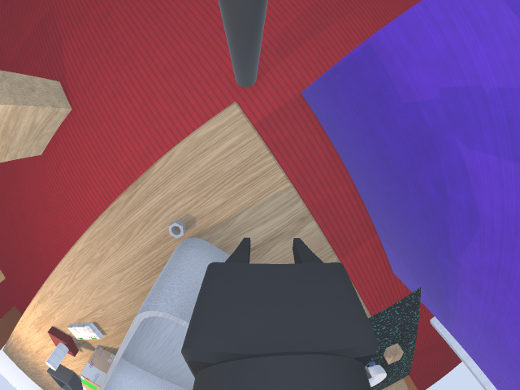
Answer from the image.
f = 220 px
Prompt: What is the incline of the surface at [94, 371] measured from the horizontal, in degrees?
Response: 90

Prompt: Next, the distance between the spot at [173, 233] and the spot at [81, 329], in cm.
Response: 31.3

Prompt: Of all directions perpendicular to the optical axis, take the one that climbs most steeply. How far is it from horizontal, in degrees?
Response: 15

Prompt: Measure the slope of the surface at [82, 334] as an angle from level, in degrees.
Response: 0

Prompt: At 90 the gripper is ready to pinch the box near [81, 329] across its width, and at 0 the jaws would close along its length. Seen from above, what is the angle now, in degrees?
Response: 23

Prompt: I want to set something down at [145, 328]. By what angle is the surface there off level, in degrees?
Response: 0

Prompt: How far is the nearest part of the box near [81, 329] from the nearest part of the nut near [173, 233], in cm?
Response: 27.6

